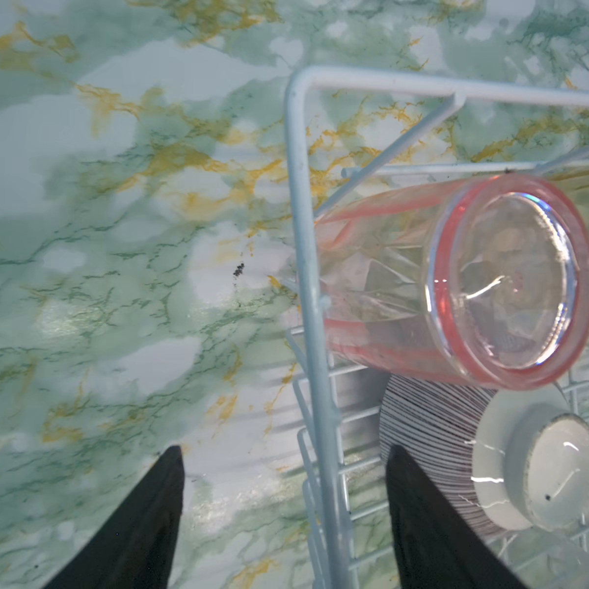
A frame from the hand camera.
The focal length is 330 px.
Operator: Is the pink tumbler left of the claw?
Robot: No.
Operator: The gripper should steer clear of the pink tumbler. Does that mean moving down or up in the image?
Robot: Down.
